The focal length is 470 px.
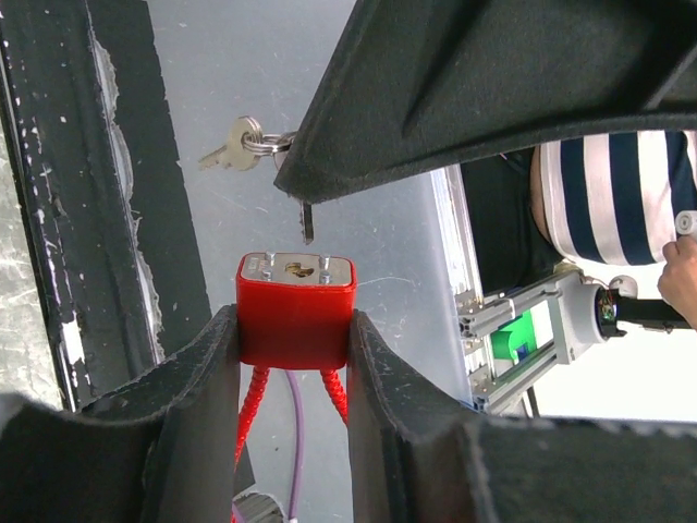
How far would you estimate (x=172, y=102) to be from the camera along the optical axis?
40.0 cm

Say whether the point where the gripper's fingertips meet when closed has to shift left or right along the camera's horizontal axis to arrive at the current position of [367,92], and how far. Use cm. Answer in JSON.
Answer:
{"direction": "right", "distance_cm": 2.0}

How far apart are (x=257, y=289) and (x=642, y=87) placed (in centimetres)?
10.0

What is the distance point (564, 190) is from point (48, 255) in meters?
0.819

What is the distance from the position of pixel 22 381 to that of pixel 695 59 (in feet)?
1.237

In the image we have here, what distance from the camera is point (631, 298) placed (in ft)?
2.735

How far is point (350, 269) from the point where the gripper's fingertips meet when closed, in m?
0.027

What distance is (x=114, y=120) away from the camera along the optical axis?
0.361 metres

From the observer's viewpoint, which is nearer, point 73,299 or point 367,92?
point 367,92

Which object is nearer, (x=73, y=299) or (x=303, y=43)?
(x=73, y=299)

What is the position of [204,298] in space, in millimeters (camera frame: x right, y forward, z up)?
(-126, 402, -32)

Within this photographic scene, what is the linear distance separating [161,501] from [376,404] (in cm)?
3.5

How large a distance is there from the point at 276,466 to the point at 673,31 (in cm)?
43.7

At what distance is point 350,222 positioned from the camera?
21.51 inches

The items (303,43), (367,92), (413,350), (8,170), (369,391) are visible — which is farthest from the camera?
(413,350)

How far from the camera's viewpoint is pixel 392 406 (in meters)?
0.076

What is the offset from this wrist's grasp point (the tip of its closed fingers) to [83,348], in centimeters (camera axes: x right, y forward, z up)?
(-18.0, 18.4, -4.5)

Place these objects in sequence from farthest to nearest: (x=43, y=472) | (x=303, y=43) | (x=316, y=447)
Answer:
(x=303, y=43) > (x=316, y=447) > (x=43, y=472)

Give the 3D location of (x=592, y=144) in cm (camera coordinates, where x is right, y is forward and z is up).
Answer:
(42.0, 83.4, 20.2)

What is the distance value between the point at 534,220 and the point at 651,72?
0.914 m

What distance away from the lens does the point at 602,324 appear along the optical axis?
856 mm

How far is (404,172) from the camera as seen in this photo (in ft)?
0.390

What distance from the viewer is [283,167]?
0.122 m

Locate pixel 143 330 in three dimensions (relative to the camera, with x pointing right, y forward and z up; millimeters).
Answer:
(-164, 364, -55)

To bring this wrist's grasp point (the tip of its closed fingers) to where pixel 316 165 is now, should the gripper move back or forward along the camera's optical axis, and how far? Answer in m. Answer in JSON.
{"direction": "back", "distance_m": 0.029}

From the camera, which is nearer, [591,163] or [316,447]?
[316,447]

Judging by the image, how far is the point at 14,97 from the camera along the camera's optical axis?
31.7 cm
